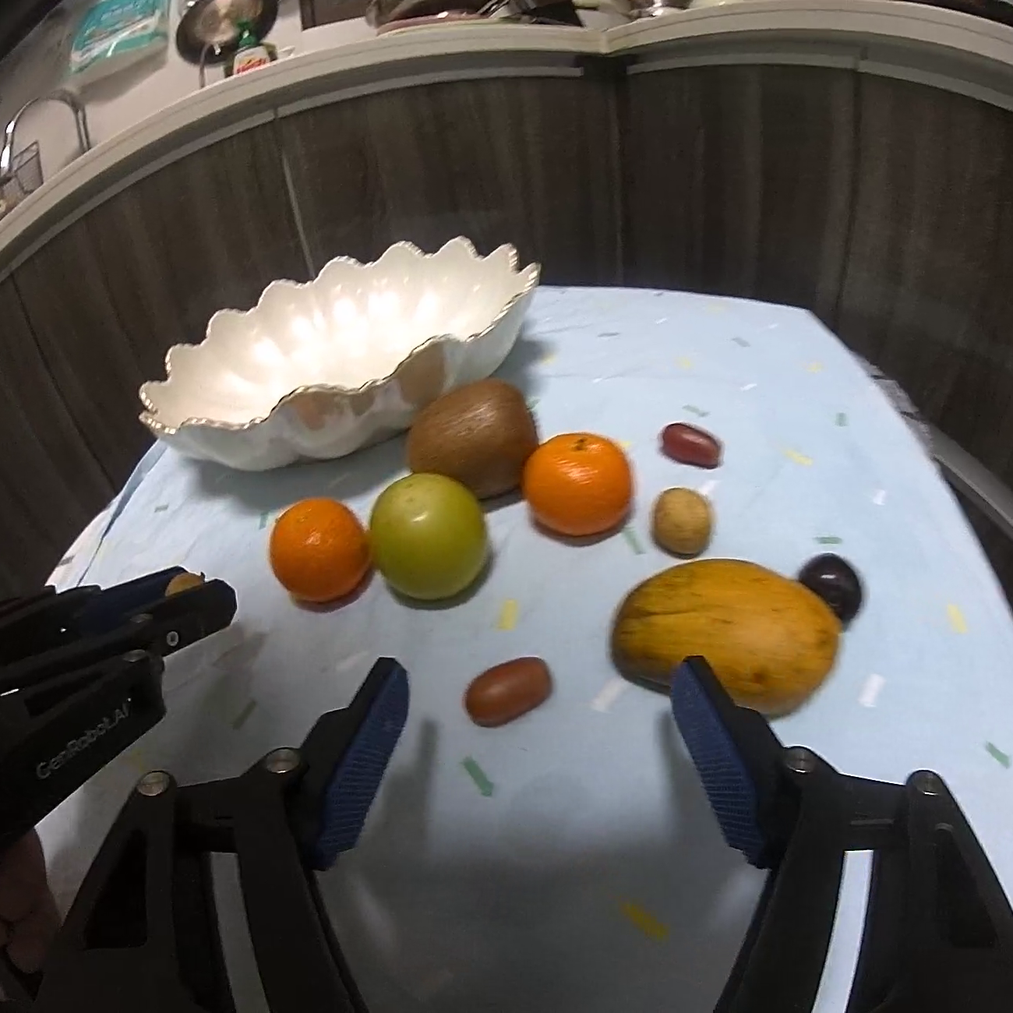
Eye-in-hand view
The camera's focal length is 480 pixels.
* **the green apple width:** 4 cm
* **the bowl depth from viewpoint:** 36 cm
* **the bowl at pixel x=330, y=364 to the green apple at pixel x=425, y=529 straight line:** 27 cm
